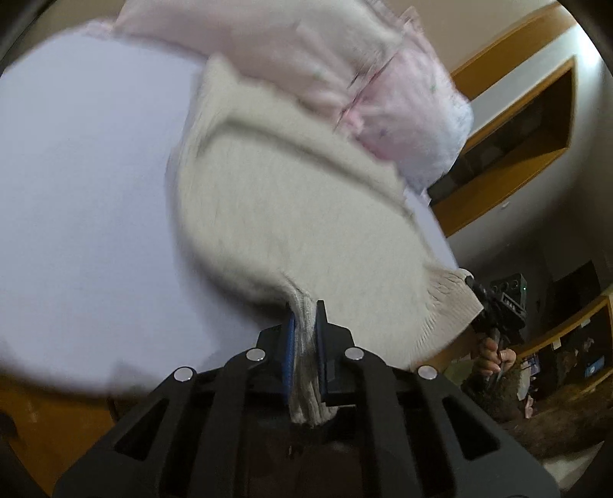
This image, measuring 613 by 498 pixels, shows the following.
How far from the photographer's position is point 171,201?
11.1 centimetres

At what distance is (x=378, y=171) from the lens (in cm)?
46.0

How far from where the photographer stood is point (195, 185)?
12.6 cm

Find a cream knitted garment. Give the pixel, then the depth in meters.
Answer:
(292, 214), 0.180 meters

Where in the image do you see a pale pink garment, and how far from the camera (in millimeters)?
(383, 88), 433 millimeters

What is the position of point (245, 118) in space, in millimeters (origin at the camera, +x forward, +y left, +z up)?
(215, 60, 140)

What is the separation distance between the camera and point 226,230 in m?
0.130

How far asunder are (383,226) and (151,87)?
0.322 meters

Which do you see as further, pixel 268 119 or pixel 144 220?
pixel 268 119

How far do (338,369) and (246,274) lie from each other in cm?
7.0

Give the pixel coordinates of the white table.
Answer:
(84, 184)

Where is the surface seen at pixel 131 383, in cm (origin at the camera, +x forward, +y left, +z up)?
(6.2, 6.5, -5.0)

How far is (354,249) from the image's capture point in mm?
220

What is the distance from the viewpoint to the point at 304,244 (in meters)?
0.173

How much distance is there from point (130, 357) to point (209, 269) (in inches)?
2.28

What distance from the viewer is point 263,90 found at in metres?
0.306

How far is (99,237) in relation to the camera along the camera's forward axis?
77 mm

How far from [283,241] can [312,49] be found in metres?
0.370

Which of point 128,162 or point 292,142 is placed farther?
point 292,142

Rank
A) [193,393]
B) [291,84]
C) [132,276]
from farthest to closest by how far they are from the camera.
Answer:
[291,84]
[132,276]
[193,393]
